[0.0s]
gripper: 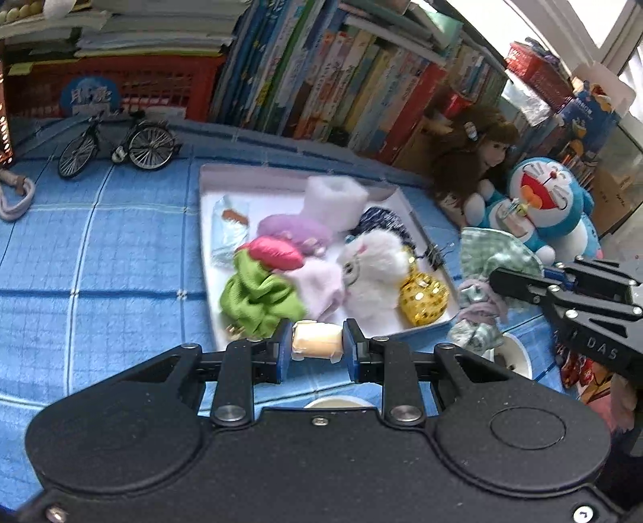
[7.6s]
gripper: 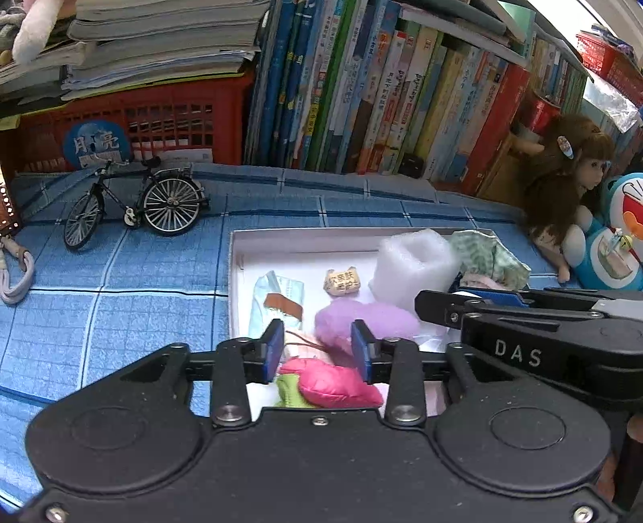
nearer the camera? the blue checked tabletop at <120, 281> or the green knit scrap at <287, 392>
That would be the green knit scrap.
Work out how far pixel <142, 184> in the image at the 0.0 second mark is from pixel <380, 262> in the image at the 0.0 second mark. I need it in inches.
11.4 in or so.
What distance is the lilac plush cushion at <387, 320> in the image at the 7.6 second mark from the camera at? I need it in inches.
The camera is 8.1 in from the lilac plush cushion at <387, 320> in the image at the 7.6 second mark.
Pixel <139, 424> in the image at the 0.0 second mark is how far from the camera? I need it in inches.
Roughly 1.9 in from the viewpoint.
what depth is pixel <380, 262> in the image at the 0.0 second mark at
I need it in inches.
About 11.3 in from the camera.
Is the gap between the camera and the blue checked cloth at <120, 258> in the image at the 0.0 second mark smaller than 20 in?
Yep
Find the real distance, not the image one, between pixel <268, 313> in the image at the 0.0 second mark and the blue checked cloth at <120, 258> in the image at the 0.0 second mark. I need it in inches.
That's roughly 6.2 in.
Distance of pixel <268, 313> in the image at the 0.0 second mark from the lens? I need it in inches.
The depth is 9.5 in.
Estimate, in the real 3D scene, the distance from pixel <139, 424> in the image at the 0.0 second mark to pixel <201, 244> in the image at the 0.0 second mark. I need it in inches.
I get 10.0 in.
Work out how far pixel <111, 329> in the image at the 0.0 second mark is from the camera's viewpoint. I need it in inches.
Pixel <111, 329> in the image at the 0.0 second mark sits about 8.1 in away.
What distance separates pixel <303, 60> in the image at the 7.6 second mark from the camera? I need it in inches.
10.5 in.
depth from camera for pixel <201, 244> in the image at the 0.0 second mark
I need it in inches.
Somewhere near 11.3 in.
